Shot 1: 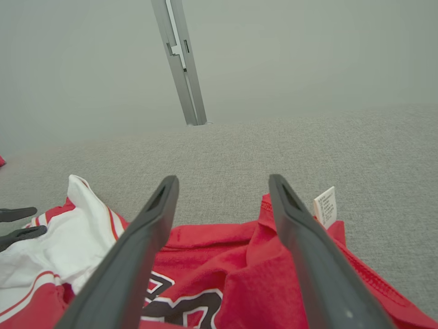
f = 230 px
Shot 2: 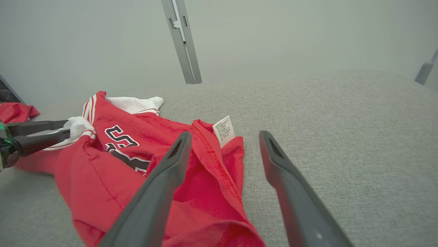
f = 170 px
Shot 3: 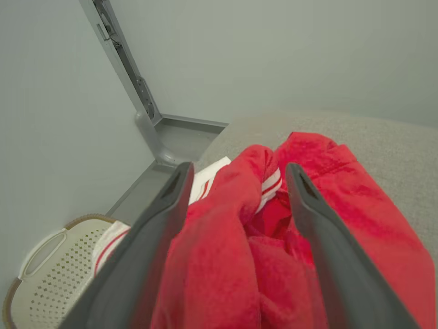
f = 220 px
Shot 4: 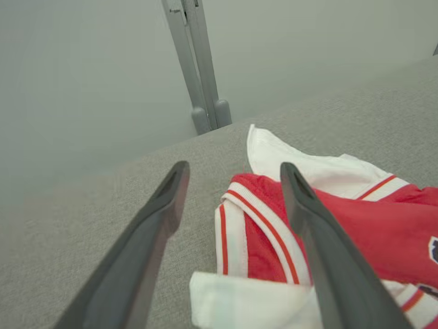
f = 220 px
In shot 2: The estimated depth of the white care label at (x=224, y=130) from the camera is 19.6 cm.
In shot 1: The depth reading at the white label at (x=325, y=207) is 17.6 cm.
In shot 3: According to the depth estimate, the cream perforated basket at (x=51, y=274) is 48.6 cm from the camera.
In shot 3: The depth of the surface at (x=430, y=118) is 49.1 cm.
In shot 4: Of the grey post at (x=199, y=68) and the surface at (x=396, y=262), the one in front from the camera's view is the surface at (x=396, y=262).
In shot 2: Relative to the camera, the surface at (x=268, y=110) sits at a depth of 28.3 cm.
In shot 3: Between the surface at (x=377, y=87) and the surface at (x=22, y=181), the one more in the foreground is the surface at (x=22, y=181).
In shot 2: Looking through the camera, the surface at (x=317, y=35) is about 60.9 cm away.
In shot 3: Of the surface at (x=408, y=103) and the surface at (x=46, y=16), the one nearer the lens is the surface at (x=46, y=16).
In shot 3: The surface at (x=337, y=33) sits 45.1 cm from the camera.
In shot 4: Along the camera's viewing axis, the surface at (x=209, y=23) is 47.2 cm out.
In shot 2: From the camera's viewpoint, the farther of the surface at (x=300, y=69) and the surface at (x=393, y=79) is the surface at (x=300, y=69).
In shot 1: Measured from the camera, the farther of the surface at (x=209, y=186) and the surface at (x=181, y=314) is the surface at (x=209, y=186).
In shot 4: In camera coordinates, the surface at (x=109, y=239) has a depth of 21.2 cm.
